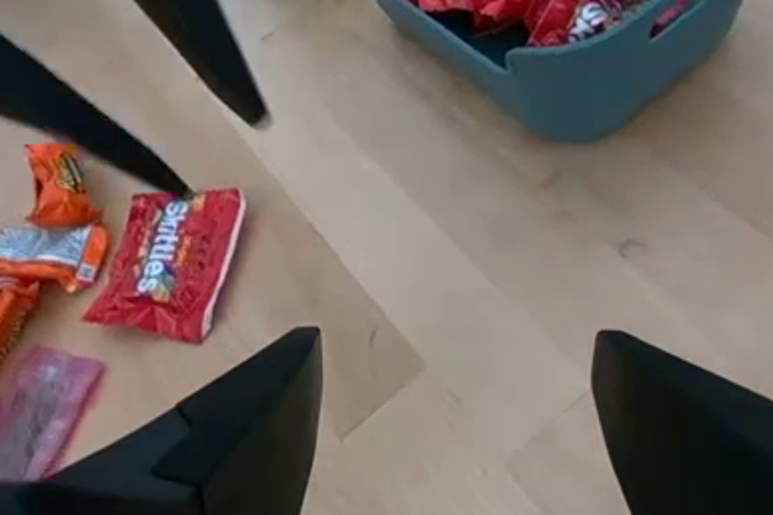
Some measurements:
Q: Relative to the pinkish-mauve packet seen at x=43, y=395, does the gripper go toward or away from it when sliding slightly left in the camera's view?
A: Toward
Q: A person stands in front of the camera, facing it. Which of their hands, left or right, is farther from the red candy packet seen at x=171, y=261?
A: Left
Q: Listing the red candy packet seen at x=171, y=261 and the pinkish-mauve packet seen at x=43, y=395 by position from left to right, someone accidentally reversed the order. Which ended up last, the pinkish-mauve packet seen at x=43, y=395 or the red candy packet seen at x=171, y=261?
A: The pinkish-mauve packet
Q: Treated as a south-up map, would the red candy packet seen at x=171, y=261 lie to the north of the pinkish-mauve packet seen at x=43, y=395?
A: No
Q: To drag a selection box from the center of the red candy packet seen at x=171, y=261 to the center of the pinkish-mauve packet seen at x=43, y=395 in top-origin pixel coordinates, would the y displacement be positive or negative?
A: Positive
